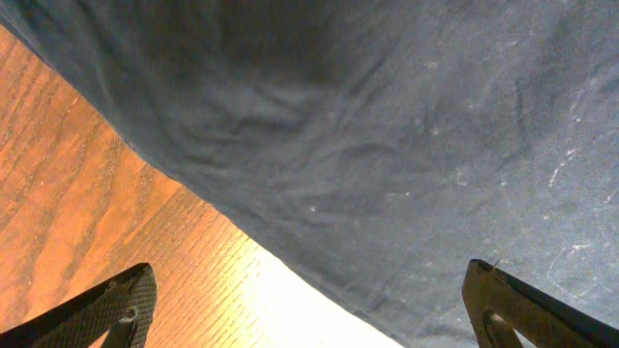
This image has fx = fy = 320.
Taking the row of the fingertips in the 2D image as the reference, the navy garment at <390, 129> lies above it.
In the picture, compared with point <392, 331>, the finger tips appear higher.
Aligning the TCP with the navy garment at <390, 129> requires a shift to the right.
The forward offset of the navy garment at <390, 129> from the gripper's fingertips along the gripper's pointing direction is 10 cm.
